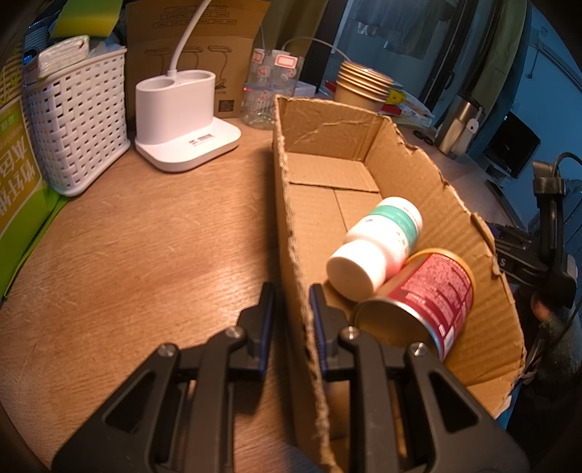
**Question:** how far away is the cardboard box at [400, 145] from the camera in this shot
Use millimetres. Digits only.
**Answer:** 185

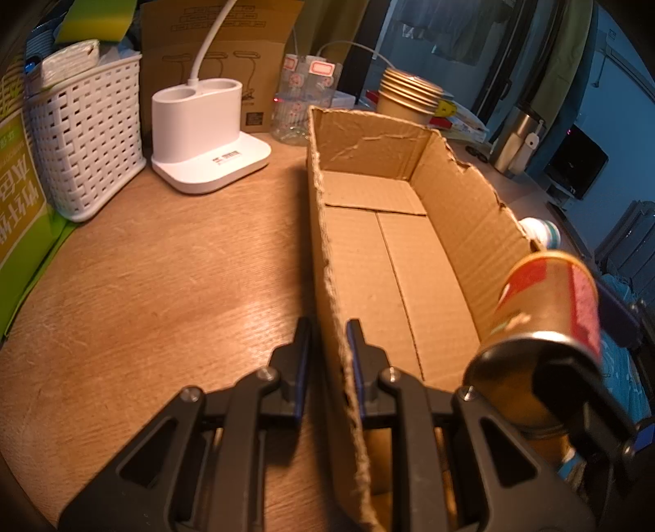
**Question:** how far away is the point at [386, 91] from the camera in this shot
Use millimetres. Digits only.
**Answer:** 225

